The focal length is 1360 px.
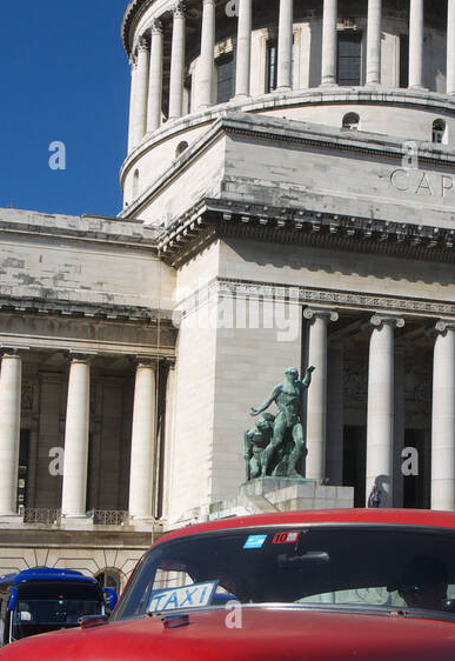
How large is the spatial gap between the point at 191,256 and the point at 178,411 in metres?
5.07

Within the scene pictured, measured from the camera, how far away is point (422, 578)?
20.5 feet

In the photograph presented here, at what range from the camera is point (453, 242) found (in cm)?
4342

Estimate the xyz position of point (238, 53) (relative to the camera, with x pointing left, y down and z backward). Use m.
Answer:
(-0.46, -12.02, -59.26)

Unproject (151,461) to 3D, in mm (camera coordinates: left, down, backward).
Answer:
(2539, 4358, -44982)

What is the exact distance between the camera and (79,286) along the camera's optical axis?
45831 mm

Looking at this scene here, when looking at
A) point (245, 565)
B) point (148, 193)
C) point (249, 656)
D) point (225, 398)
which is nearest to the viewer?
point (249, 656)

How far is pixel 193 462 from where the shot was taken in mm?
42073

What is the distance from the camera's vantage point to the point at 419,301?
43659mm

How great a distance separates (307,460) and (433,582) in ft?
115

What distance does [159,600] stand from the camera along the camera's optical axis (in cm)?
633

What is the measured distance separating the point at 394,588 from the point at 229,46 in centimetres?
5812

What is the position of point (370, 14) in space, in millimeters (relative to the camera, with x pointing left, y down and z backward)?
(-6118, -13453, -58168)

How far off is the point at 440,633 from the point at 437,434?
38517 millimetres

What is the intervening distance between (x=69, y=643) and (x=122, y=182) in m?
63.9

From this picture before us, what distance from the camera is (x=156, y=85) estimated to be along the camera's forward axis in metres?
64.5

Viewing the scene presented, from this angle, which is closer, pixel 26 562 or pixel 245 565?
pixel 245 565

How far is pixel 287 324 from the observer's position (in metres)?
41.9

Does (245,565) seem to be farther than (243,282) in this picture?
No

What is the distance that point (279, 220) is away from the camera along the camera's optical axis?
41.3 m

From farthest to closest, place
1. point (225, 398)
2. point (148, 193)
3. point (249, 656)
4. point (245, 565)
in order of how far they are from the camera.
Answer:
point (148, 193)
point (225, 398)
point (245, 565)
point (249, 656)

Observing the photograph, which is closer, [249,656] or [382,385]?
[249,656]

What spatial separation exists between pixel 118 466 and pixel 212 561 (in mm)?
41272
